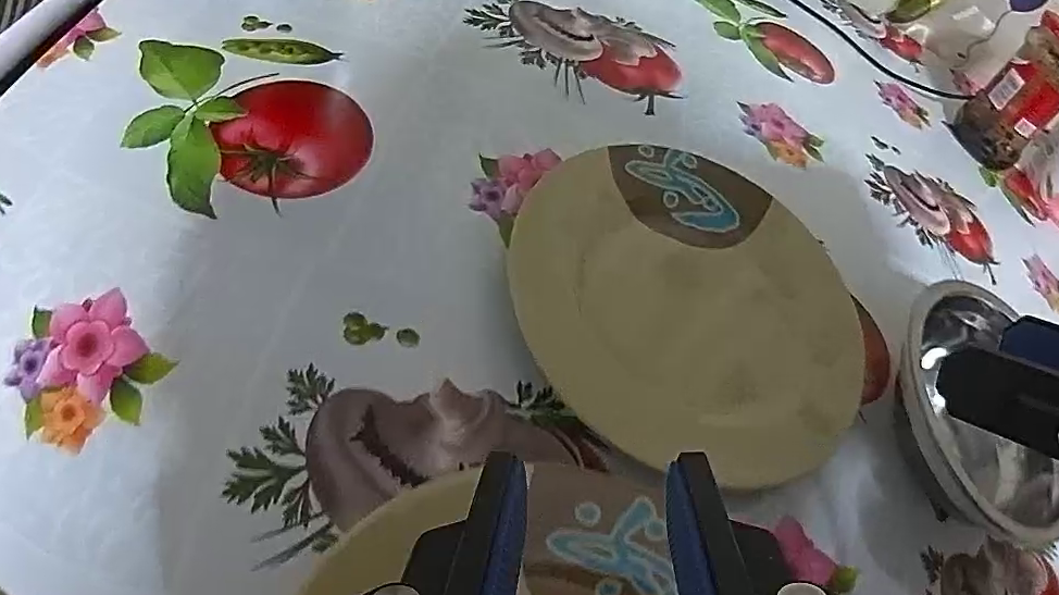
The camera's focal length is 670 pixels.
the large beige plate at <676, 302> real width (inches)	6
